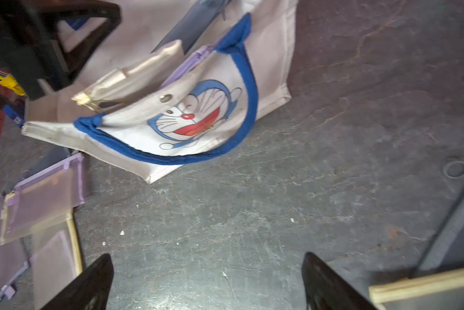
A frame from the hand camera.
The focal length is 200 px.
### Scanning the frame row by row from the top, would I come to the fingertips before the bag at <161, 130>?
no

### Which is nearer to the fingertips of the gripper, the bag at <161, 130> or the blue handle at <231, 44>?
the blue handle

